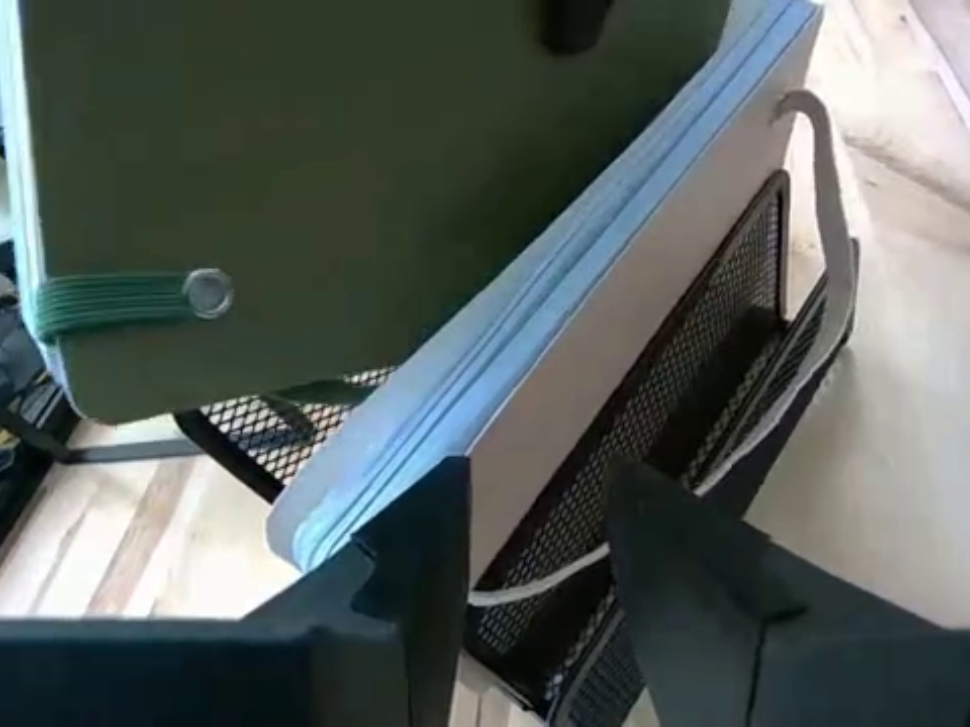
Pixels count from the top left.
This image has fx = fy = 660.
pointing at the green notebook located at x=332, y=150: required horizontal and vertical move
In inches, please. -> Left: 1.4 inches and up: 2.1 inches.
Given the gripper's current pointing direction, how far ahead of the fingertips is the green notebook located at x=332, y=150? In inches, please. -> 1.0 inches.
